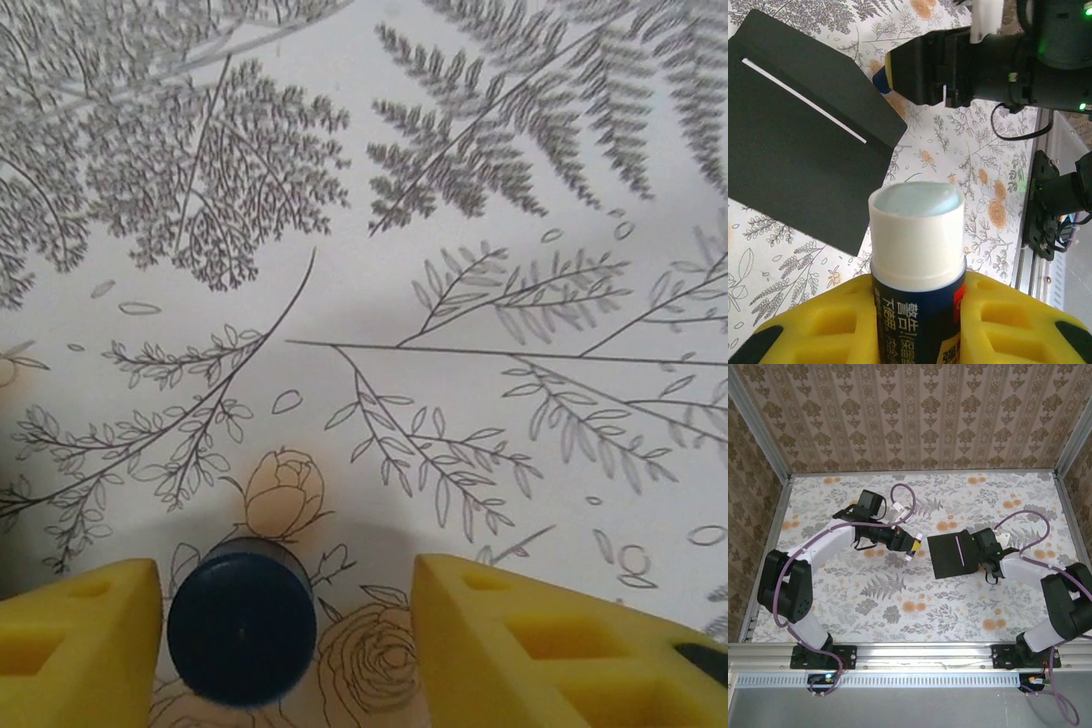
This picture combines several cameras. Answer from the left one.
- gripper lateral delta to the dark blue cap seen at column 242, row 625: left by 0.7 cm
- gripper-frame vertical shift to the dark blue cap seen at column 242, row 625: down by 0.7 cm
